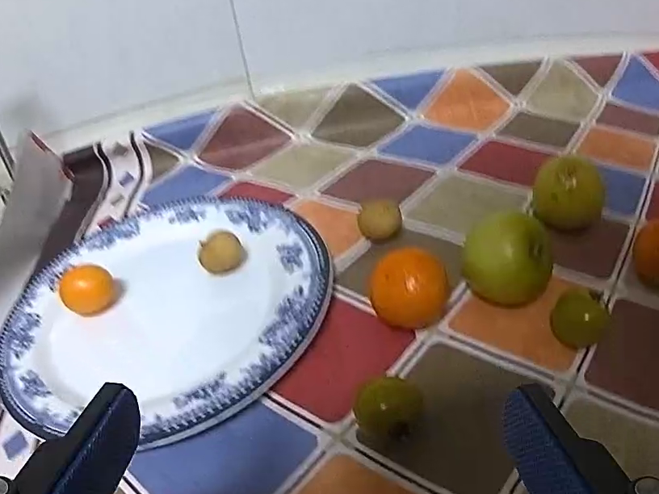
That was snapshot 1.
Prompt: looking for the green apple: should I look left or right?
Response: Right.

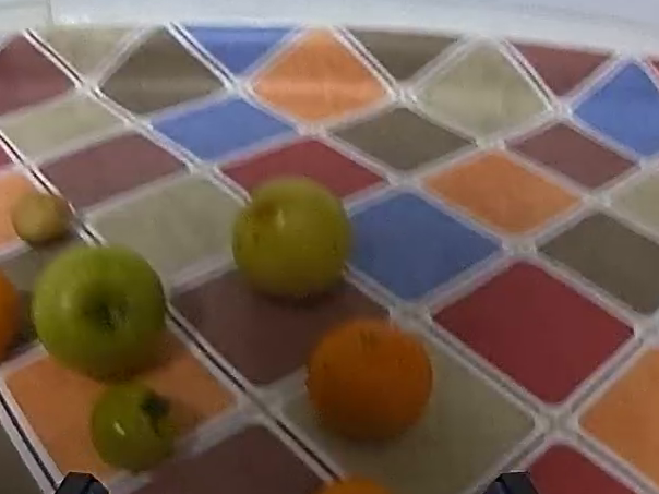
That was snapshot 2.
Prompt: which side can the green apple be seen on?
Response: Left.

